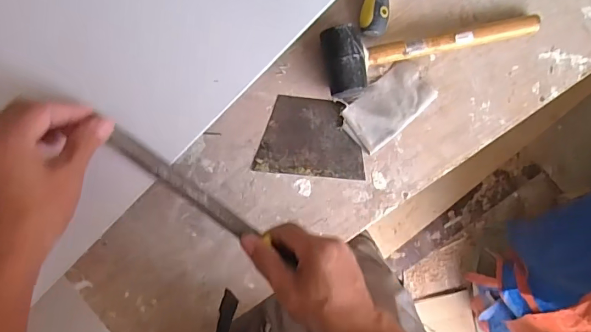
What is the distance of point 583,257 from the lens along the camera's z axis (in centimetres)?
114.2

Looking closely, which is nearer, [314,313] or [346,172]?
[314,313]

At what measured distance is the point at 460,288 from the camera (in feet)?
4.643

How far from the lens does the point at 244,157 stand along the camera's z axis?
556mm

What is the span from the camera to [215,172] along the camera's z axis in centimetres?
55.5

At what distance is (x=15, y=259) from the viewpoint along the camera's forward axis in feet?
1.074

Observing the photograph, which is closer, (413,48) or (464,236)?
(413,48)

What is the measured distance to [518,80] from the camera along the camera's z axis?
56.8 cm

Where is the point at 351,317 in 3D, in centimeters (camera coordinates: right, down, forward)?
(5.2, 13.9, 39.4)

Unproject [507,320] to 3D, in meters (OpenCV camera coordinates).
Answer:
(0.573, 0.418, 1.158)

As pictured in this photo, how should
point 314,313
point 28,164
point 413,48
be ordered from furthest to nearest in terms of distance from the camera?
point 413,48, point 314,313, point 28,164

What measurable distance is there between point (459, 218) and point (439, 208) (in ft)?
0.262

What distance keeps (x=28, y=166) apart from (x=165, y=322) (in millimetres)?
315

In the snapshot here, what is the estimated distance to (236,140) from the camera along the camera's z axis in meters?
0.553

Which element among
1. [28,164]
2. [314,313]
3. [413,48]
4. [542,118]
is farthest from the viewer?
[542,118]

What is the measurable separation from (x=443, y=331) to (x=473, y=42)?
116.0 cm

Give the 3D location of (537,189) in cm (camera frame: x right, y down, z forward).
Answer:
(78.0, 7.5, 138.6)

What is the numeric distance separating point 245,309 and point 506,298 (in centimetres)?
80.4

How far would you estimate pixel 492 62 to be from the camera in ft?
1.846

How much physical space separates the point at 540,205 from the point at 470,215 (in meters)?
0.221

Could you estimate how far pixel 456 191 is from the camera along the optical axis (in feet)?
4.555

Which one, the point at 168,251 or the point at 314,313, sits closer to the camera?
the point at 314,313

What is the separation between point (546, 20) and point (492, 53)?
8.1 centimetres
